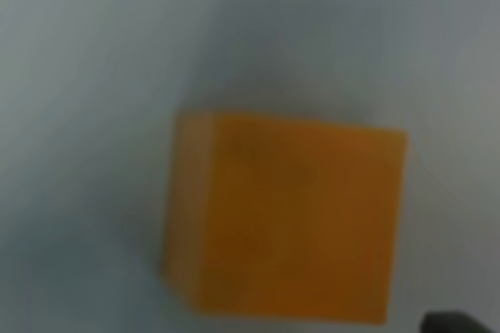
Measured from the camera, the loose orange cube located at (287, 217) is 158 millimeters away.
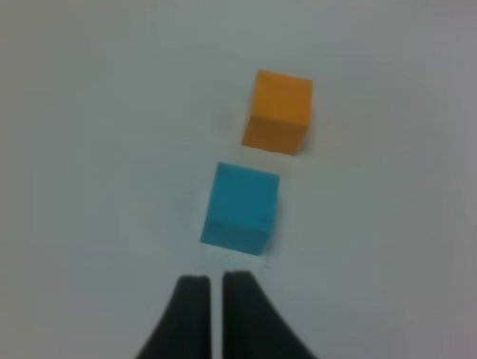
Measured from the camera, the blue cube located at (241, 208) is 347 millimeters away.
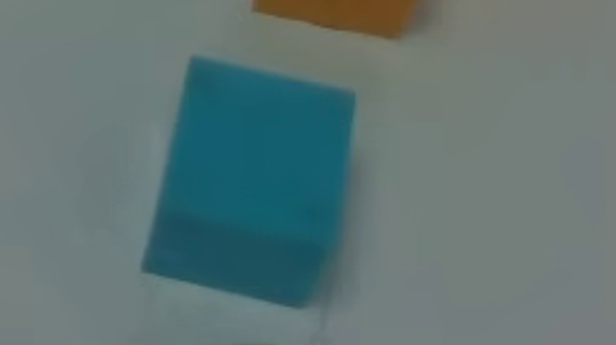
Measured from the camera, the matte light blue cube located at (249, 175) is 347 millimeters away.
